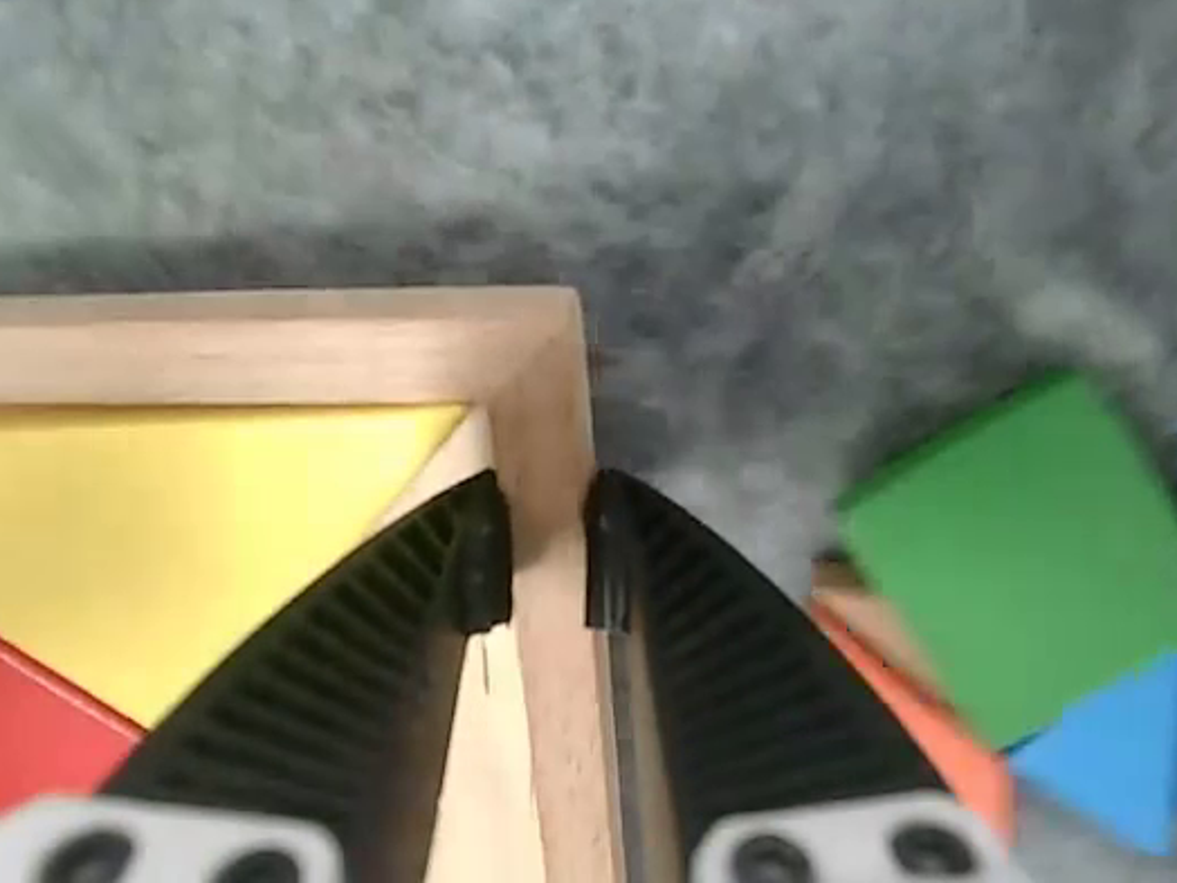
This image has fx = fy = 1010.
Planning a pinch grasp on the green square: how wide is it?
3.4 cm.
